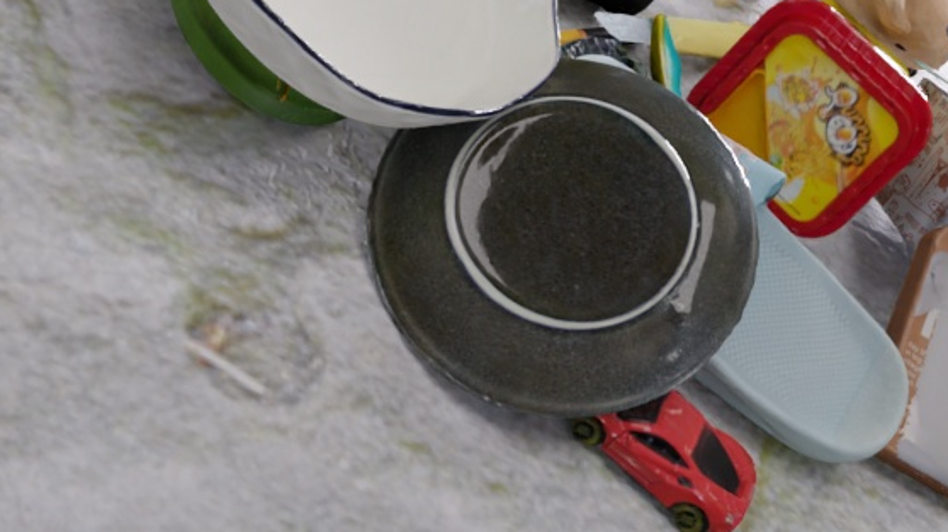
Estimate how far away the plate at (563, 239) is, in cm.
70.0
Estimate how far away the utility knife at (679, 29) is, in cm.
93.7
